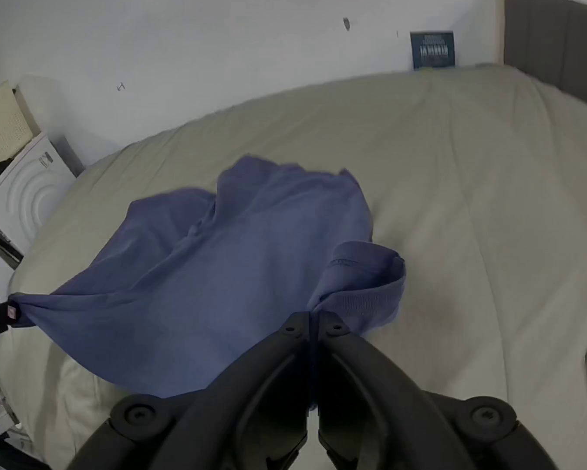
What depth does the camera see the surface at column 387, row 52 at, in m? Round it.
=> 0.68 m
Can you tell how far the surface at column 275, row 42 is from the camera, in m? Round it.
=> 0.69 m
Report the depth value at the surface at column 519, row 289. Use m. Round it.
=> 0.18 m
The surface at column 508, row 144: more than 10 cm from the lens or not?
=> yes
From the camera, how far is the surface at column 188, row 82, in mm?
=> 814 mm
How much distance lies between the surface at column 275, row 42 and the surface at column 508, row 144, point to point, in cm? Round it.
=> 79 cm
